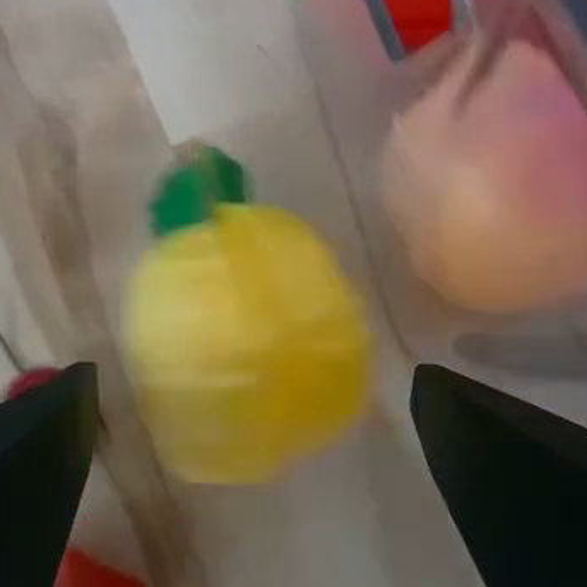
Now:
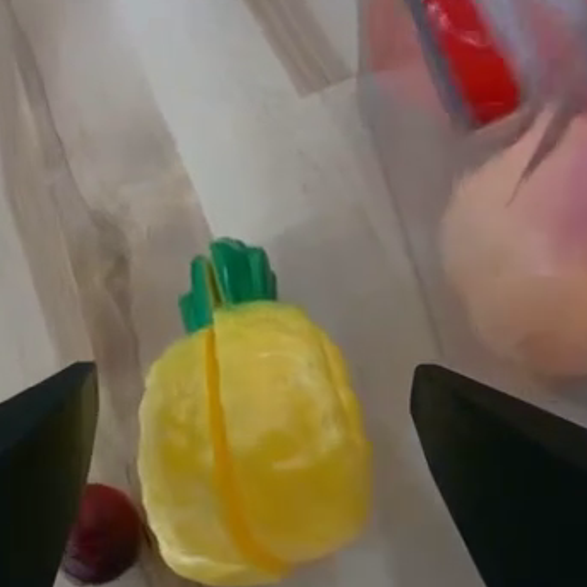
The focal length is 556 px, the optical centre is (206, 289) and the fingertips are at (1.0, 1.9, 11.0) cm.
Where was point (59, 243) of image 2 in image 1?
[4, 139]
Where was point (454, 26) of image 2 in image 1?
out of view
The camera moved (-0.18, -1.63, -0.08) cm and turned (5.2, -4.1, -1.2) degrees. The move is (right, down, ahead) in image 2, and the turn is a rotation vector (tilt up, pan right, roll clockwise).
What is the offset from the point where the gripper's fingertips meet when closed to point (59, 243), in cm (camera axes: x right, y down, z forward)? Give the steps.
Match in image 1: (4, 139)
Lens distortion: small
With the camera's turn undone = (4, 139) rotated by (-5.2, 4.1, 1.2) degrees = (54, 191)
Disparity in y = 191 - 243 = -52 px
Pixels from centre = 191 - 289 = -98 px
Depth = (focal length * move down - pixels from centre * move ahead) / disparity = (556 * (-1.63) - (-98) * (-0.08)) / (-52) = (-906.28 - 7.84) / (-52) = -914.12 / (-52) = 17.6 cm
Right of the camera = (x - centre x) * depth / focal length = (59 - 206) * 17.6 / 556 = -4.7 cm
Down from the camera = (y - centre y) * depth / focal length = (243 - 289) * 17.6 / 556 = -1.5 cm
From the fingertips = (right, down, depth) - fingertips = (-4.7, -1.5, 17.6) - (1.0, 1.9, 11.0) = (-5.7, -3.4, 6.6) cm
Between the fingers? no
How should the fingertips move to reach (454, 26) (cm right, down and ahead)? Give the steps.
Match in image 1: out of view, so can't triangulate
Depth by eye ≈ 13.3 cm
Right of the camera = (x - centre x) * depth / focal length = (454 - 206) * 13.3 / 556 = 5.9 cm
Down from the camera = (y - centre y) * depth / focal length = (26 - 289) * 13.3 / 556 = -6.3 cm
From the fingertips = (right, down, depth) - fingertips = (5.9, -6.3, 13.3) - (1.0, 1.9, 11.0) = (4.9, -8.2, 2.3) cm
Between the fingers? no
